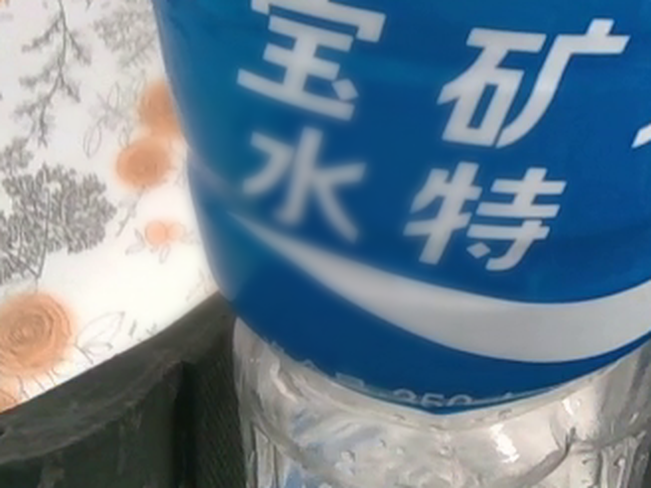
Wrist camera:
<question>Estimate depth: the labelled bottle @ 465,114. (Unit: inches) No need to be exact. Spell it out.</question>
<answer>Two inches</answer>
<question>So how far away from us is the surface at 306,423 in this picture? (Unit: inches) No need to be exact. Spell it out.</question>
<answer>Four inches</answer>
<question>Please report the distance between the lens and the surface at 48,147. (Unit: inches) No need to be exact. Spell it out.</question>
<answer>Seventeen inches</answer>
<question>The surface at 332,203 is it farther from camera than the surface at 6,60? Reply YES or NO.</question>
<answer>NO</answer>
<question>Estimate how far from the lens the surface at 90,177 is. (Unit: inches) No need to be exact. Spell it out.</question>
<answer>Seventeen inches</answer>
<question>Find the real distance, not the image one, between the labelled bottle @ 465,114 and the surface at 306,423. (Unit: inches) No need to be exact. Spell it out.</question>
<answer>Two inches</answer>
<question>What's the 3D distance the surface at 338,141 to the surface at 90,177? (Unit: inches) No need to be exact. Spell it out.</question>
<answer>Fifteen inches</answer>
